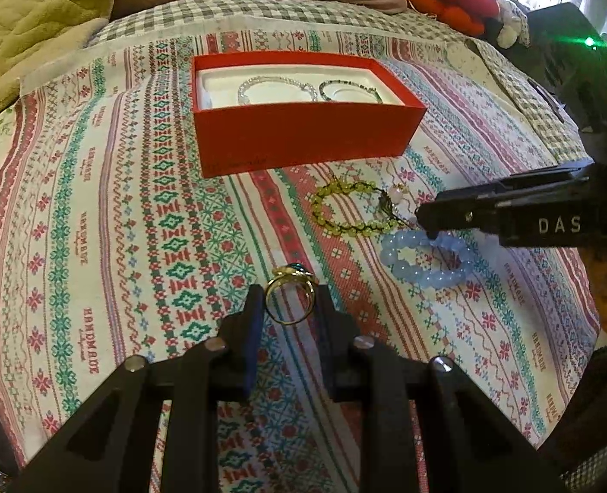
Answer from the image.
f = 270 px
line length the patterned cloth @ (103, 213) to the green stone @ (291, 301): 139 millimetres.
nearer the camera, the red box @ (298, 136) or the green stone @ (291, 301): The green stone.
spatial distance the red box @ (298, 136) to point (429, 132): 172 millimetres.
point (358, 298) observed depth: 156 millimetres.
